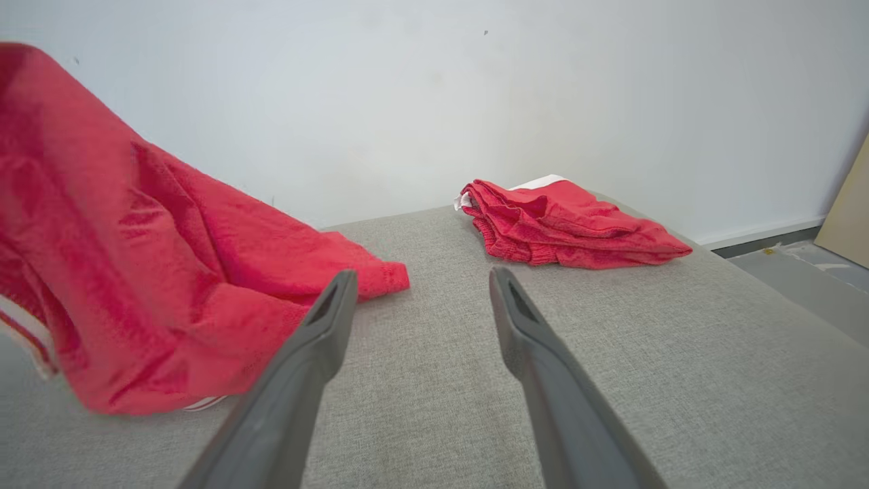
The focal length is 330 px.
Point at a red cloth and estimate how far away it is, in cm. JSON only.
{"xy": [167, 274], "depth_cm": 17.5}
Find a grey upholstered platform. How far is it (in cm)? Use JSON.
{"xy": [731, 377], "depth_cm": 18.6}
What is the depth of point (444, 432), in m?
0.173
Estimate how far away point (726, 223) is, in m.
0.726
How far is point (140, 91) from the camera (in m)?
0.441
